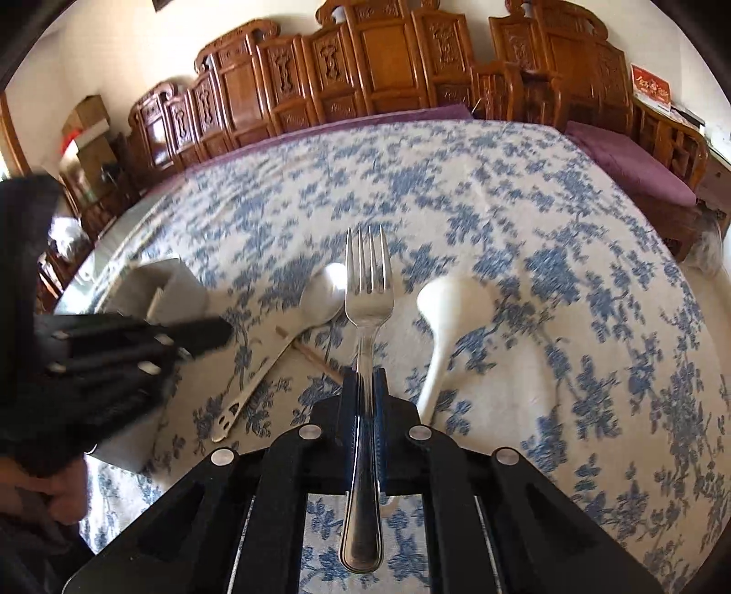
The spot at column 487, row 97 sits 25.2 in from the camera.
Along the camera's viewing axis, the spot at column 352, row 131 is 20.0 in out.
The range from the camera to the spot at column 566, row 326 is 6.4 in.
Between the spot at column 353, row 469 and the spot at column 346, row 138, the object deeper in the scene is the spot at column 346, row 138.
From the lens, the spot at column 181, row 225 is about 16.4 in away.
A straight line from the spot at column 566, row 326 to the spot at column 346, row 138 would be 19.7 in long.
The camera depth at the spot at column 200, row 241 is 13.8 in.
